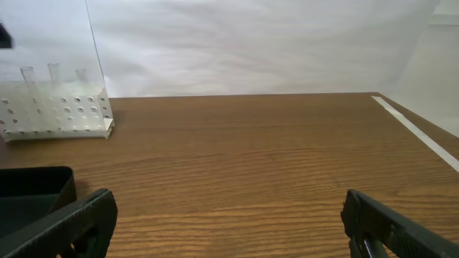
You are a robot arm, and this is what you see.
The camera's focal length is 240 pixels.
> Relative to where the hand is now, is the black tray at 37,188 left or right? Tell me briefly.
Left for the black tray at 37,188.
